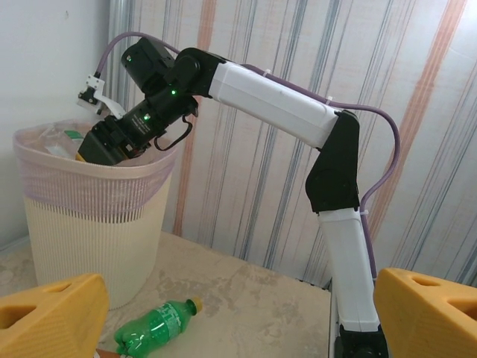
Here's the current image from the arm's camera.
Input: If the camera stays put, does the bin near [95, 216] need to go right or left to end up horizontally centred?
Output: right
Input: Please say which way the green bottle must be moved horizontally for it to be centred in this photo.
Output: right
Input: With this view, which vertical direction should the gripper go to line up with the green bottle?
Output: down
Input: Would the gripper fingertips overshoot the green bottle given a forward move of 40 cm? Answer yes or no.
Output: yes
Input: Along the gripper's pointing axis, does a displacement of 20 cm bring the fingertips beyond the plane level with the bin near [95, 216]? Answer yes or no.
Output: no
